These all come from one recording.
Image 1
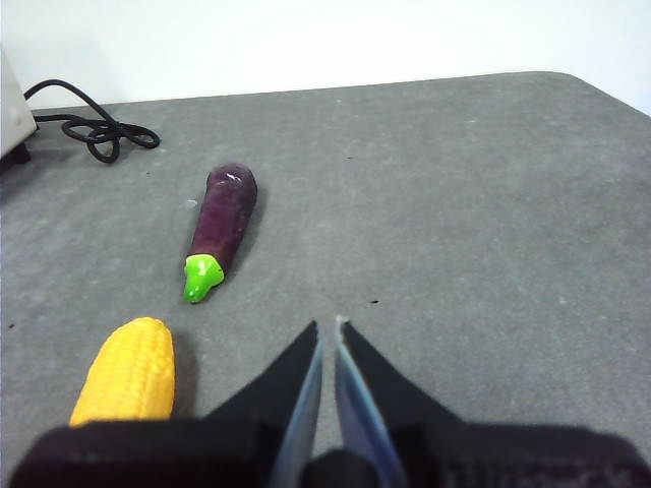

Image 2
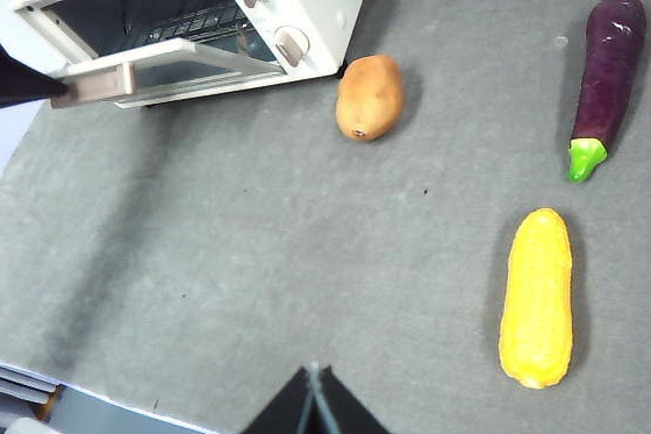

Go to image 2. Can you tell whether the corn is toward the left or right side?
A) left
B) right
B) right
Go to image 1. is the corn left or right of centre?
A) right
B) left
B) left
